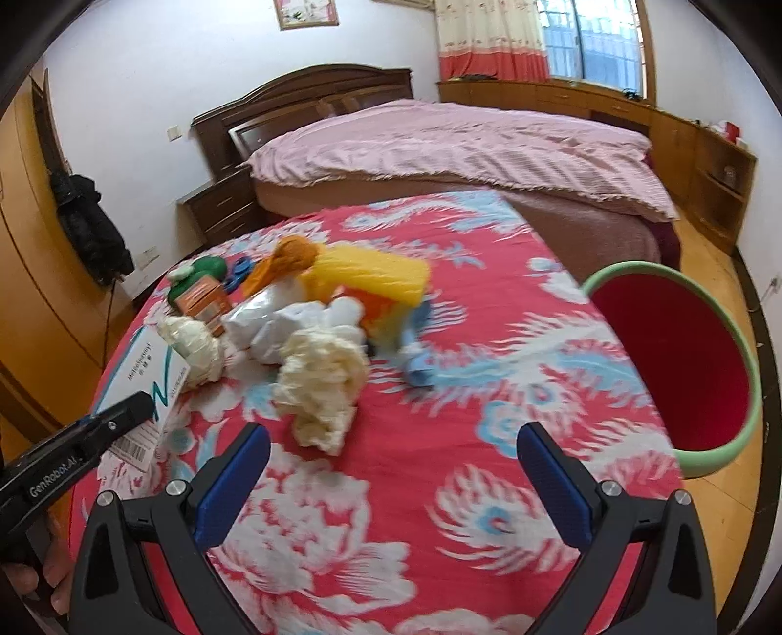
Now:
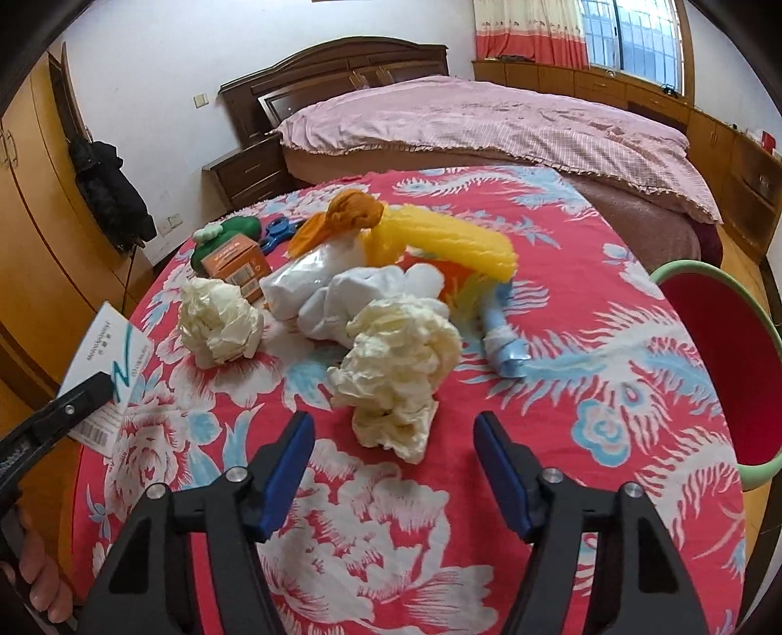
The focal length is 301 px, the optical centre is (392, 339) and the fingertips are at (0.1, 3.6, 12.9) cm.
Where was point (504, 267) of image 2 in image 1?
[411, 293]
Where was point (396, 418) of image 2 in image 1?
[317, 420]
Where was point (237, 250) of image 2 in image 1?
[204, 291]
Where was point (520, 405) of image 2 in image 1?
[429, 409]
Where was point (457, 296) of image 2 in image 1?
[385, 320]
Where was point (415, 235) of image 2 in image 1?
[337, 274]
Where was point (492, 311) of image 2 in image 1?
[405, 331]
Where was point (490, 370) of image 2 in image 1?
[404, 381]
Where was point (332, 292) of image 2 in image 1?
[274, 325]
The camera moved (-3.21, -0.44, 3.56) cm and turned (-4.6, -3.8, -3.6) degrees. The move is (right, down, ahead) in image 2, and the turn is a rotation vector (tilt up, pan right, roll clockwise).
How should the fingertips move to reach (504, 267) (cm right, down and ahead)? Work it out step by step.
In image 1: (411, 293)
Lens distortion: too large to triangulate
Estimated depth: about 14.9 cm
Right of the camera: about 6.0 cm
Down from the camera: about -3.8 cm
Offset = (right, down, depth) - fingertips = (6.0, -3.8, 14.9) - (0.1, 3.6, 12.9) = (5.9, -7.4, 2.0) cm
Between the fingers? no
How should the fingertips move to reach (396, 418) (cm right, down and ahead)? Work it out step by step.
In image 1: (317, 420)
Lens distortion: small
Corrected for the turn = (317, 420) rotated by (4.6, 3.8, 3.6) degrees = (335, 390)
Shift in x = 335 - 396 = -61 px
Pixels from centre = 335 - 392 = -57 px
Depth = (focal length * move right - pixels from centre * move ahead) / shift = (301 * (-3.21) - (-57) * 3.56) / (-61) = (-966.21 - (-202.92)) / (-61) = -763.29 / (-61) = 12.5 cm
Right of the camera = (x - centre x) * depth / focal length = (396 - 392) * 12.5 / 301 = 0.2 cm
Down from the camera = (y - centre y) * depth / focal length = (418 - 339) * 12.5 / 301 = 3.3 cm
Offset = (right, down, depth) - fingertips = (0.2, 3.3, 12.5) - (0.1, 3.6, 12.9) = (0.1, -0.3, -0.4) cm
Between the fingers? yes
